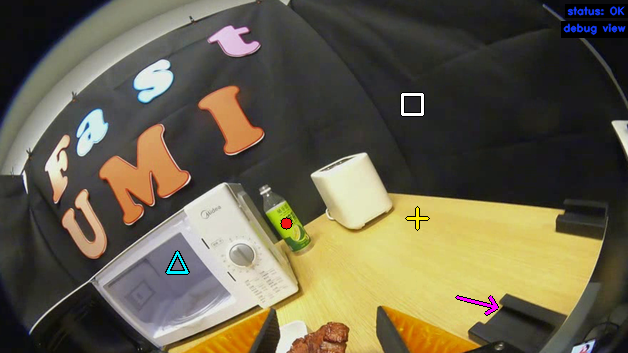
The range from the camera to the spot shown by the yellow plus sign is 16.6 in.
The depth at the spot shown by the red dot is 21.6 in.
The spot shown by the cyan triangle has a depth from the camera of 20.1 in.
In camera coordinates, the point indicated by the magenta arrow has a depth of 5.2 in.
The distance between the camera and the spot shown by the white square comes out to 30.8 in.
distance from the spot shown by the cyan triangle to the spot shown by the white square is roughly 38.9 in
